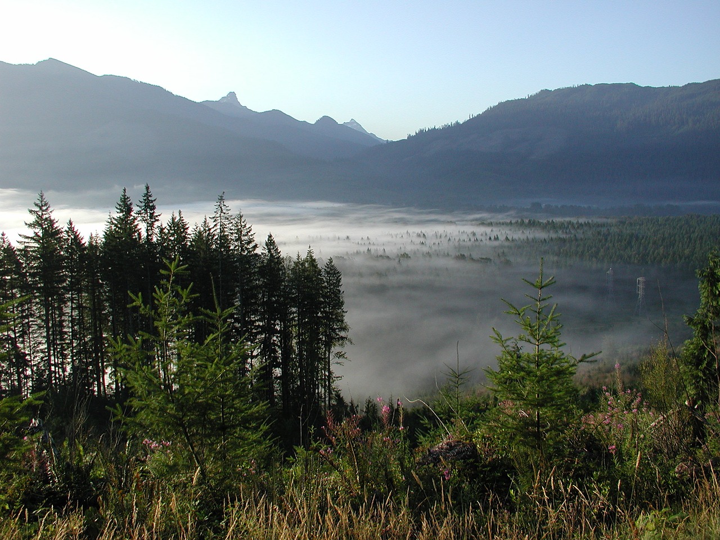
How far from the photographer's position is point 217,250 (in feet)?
90.0

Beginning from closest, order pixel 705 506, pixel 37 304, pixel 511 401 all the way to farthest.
1. pixel 705 506
2. pixel 511 401
3. pixel 37 304

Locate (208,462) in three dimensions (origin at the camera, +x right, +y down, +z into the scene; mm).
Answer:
(-1729, 2191, 5082)

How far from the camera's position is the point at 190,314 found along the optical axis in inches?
221

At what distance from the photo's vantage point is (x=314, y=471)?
483 centimetres

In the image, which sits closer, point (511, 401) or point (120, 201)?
point (511, 401)

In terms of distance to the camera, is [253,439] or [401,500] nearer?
[401,500]

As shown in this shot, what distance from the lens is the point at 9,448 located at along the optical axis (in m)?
4.24

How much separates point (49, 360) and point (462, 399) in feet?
83.2

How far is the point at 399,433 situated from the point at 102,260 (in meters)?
25.6

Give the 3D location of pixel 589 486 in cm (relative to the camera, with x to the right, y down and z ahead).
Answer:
(259, 245, 504)

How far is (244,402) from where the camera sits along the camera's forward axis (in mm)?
5594

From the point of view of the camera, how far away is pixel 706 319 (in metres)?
20.2

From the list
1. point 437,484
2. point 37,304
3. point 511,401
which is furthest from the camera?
point 37,304

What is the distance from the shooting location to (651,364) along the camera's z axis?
33.6m

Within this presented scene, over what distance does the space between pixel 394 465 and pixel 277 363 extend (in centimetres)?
2364

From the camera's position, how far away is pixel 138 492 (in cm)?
397

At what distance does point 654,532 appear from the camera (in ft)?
10.6

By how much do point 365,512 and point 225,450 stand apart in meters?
1.91

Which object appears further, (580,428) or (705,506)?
(580,428)

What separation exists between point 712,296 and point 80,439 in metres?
24.6

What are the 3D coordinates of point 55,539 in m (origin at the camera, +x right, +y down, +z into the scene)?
(-2.14, 1.89, 3.12)

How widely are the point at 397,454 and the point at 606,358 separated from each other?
6710 centimetres
